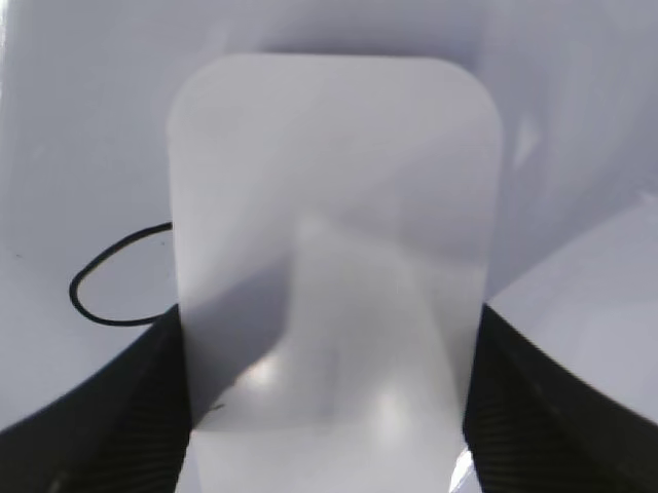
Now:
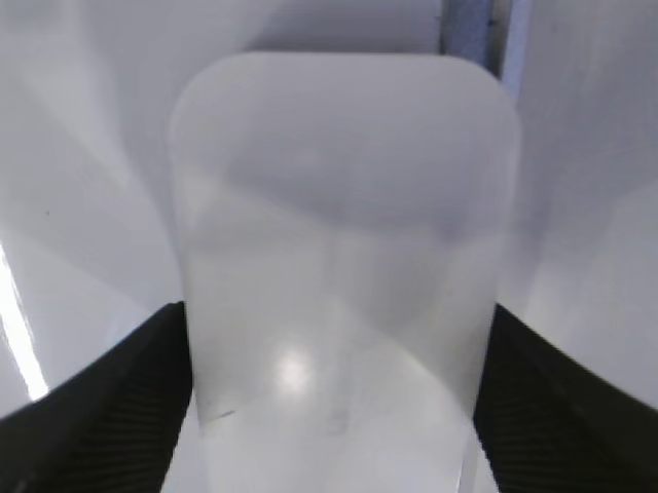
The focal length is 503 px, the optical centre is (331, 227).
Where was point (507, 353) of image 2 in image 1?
on the gripper
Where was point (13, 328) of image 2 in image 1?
out of view
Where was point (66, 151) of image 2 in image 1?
out of view
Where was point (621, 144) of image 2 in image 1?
out of view
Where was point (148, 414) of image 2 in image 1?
on the gripper
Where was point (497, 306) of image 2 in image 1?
on the gripper
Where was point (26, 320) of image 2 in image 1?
out of view
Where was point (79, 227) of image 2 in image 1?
out of view
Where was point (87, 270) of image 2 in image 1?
out of view
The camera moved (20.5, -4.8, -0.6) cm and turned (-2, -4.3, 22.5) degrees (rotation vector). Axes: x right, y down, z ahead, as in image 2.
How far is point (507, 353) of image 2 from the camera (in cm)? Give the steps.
Same point in image 1: it moves with the camera, so can't triangulate
Depth by eye ~ 9.6 cm
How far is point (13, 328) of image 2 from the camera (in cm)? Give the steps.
Same point in image 1: out of view, so can't triangulate
Depth by eye ~ 13.7 cm
